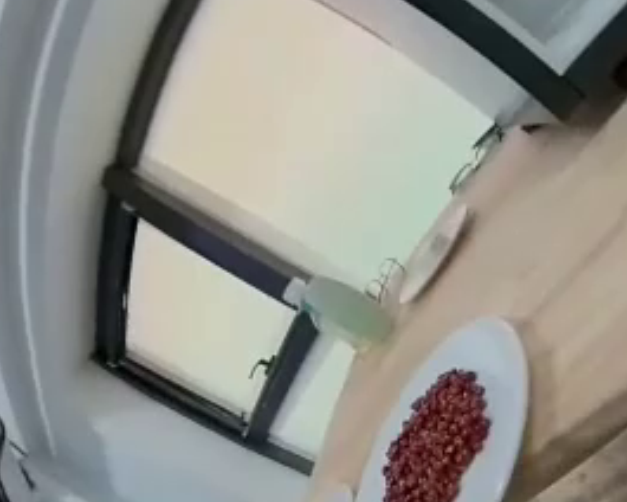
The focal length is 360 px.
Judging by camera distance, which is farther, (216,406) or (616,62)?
(216,406)

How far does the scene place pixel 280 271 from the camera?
125.0cm

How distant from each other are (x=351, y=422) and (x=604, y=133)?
0.376 metres

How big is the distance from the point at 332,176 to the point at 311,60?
34.2 cm

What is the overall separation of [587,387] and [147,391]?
6.474 ft

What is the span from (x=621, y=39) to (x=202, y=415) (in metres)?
1.922

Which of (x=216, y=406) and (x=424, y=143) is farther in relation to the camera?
(x=216, y=406)

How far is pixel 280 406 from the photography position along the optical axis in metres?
1.529

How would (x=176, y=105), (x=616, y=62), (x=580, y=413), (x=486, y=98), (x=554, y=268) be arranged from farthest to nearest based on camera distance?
(x=176, y=105) > (x=486, y=98) > (x=616, y=62) > (x=554, y=268) > (x=580, y=413)

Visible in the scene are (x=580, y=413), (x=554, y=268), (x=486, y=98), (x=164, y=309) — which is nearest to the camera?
(x=580, y=413)

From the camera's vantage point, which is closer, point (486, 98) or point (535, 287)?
point (535, 287)

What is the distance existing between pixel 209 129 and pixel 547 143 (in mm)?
1155

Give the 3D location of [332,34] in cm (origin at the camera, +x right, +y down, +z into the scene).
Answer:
(1.3, -60.9, 102.5)

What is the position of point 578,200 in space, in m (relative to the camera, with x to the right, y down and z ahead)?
(0.141, -0.037, 0.165)

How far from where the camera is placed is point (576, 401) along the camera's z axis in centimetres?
8.2

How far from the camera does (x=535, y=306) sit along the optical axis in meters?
0.143

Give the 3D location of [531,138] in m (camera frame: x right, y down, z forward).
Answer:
(0.238, -0.147, 0.373)

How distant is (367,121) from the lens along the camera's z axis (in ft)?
3.509

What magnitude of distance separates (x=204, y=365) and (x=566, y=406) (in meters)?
1.689

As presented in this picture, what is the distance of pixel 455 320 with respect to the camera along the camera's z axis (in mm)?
243

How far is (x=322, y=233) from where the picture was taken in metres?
1.253

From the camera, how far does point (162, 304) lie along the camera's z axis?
155.2 cm

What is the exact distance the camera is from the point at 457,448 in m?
0.121
